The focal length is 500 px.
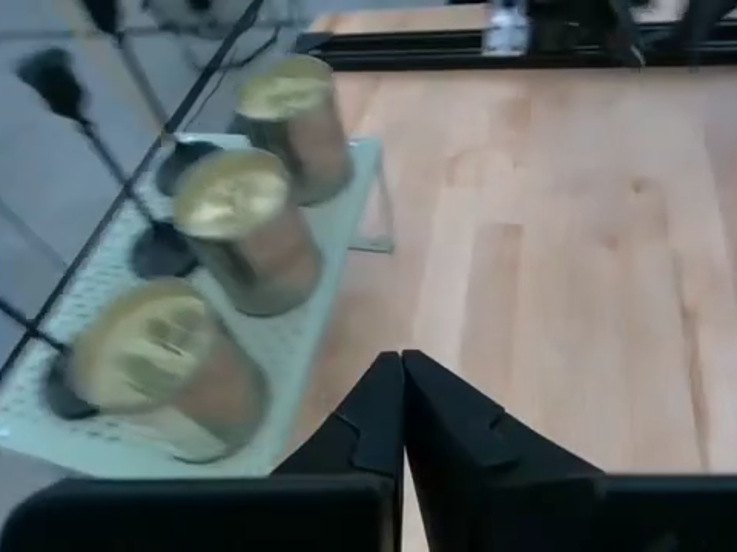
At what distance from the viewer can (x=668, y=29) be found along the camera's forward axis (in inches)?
25.63

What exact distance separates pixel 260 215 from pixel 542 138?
449 mm

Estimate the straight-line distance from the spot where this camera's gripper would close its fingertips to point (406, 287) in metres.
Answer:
0.405

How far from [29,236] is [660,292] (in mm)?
2170

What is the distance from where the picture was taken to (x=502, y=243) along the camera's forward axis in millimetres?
529

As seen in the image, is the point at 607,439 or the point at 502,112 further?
the point at 502,112

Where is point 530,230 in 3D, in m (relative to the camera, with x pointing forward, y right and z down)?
(0.533, 0.171, -0.048)

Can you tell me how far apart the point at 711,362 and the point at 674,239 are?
13.4 cm

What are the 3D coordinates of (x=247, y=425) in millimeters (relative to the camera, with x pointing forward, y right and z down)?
(282, -70, 86)

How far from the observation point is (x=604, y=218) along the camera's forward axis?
528mm

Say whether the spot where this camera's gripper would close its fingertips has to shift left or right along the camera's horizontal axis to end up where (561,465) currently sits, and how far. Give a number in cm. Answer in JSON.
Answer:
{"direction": "right", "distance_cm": 1.7}

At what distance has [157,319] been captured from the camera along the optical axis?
0.833 ft

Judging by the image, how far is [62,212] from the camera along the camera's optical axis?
1968 mm

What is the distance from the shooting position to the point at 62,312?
37.7 centimetres

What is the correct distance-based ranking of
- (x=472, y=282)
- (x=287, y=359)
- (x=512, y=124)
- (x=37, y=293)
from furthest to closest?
(x=37, y=293) > (x=512, y=124) > (x=472, y=282) > (x=287, y=359)

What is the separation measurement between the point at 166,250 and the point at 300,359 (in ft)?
0.485

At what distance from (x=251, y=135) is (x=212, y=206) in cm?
8.9

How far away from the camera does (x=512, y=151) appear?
610 millimetres

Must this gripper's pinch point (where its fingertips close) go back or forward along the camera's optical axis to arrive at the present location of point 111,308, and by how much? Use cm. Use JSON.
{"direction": "forward", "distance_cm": 15.3}

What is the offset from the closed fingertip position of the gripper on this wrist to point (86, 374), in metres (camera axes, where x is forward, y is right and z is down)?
(0.130, -0.146, 0.029)

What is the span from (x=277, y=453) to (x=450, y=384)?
0.765 feet

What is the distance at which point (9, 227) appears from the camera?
1.961 metres

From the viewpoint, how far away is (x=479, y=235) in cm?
53.9

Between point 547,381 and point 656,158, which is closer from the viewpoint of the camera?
point 547,381

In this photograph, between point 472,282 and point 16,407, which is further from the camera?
point 472,282

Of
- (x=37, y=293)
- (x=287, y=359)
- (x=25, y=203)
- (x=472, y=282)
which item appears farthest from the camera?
(x=25, y=203)

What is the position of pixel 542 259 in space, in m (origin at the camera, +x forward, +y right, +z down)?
(0.509, 0.175, -0.016)
